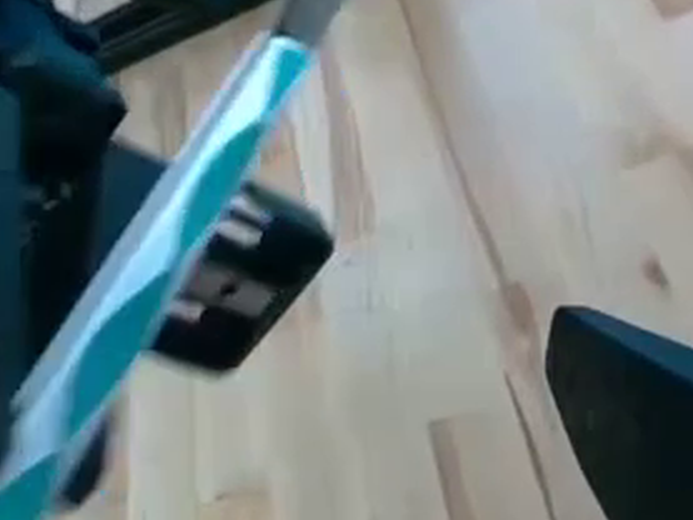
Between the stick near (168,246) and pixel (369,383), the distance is 35cm.
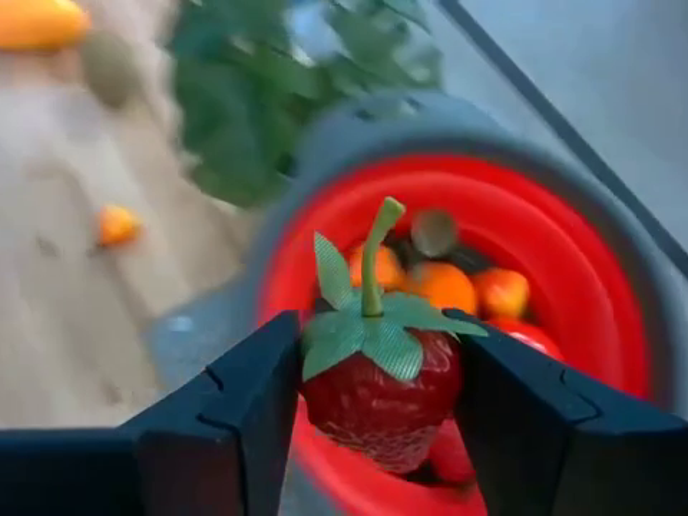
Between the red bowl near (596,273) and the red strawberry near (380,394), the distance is 20cm.
